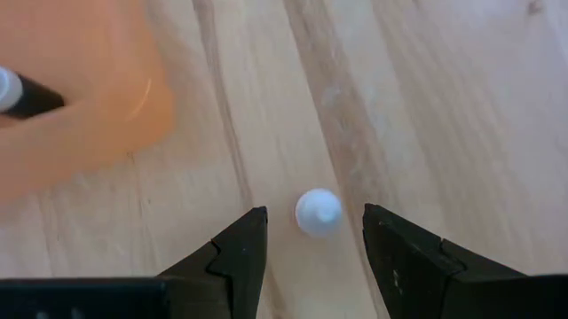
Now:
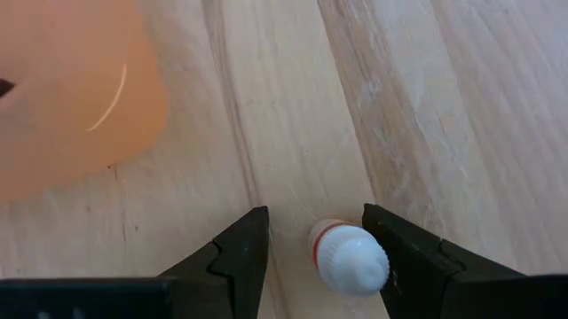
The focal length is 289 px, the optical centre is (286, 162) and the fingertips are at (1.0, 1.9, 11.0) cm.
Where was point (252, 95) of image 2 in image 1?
[240, 101]
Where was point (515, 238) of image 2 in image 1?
[444, 204]
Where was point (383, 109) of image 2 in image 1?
[343, 106]
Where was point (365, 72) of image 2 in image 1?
[328, 78]
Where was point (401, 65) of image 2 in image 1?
[356, 72]
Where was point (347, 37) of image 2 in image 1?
[313, 52]
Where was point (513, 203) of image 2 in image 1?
[443, 178]
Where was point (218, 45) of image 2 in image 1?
[213, 60]
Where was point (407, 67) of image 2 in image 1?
[361, 74]
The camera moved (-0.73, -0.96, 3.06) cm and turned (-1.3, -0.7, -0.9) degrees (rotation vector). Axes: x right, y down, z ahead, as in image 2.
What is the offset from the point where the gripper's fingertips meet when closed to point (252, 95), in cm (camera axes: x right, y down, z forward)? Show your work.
In image 1: (240, 101)
Lens distortion: small
Without the rotation = (240, 101) rotated by (1.3, 0.7, 0.9) degrees = (244, 94)
Parallax in x = 244 − 252 = -8 px, too small to triangulate
Depth ≈ 10.6 cm
Right of the camera = (x − centre x) × depth / focal length = (252 − 286) × 10.6 / 289 = -1.2 cm
Down from the camera = (y − centre y) × depth / focal length = (95 − 162) × 10.6 / 289 = -2.5 cm
From the fingertips = (right, down, depth) − fingertips = (-1.2, -2.5, 10.6) − (1.0, 1.9, 11.0) = (-2.2, -4.4, -0.4) cm
Between the fingers? no
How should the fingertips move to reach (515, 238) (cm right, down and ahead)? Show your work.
In image 1: (444, 204)
Lens distortion: small
Without the rotation = (444, 204) rotated by (1.3, 0.7, 0.9) degrees = (447, 200)
Parallax in x = 447 − 515 = -68 px
Pixels from centre = 447 − 286 = 161 px
Depth = (focal length × move right − pixels from centre × move ahead) / parallax = (289 × (-0.73) − 161 × 3.06) / (-68) = (-210.97 − 492.66) / (-68) = -703.63 / (-68) = 10.3 cm
Right of the camera ≈ 8.3 cm
Down from the camera ≈ 2.8 cm
From the fingertips = (right, down, depth) − fingertips = (8.3, 2.8, 10.3) − (1.0, 1.9, 11.0) = (7.3, 0.9, -0.7) cm
Between the fingers? no
